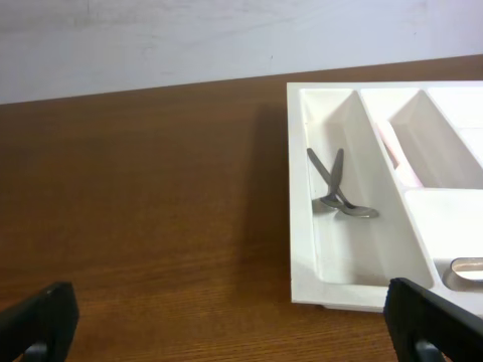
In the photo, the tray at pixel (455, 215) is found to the right of the gripper.
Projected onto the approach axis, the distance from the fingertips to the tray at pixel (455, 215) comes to 0.17m.
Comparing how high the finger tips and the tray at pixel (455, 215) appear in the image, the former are lower.
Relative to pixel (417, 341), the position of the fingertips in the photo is higher.
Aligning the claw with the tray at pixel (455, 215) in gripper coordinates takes 0.19m to the right and 0.08m down.
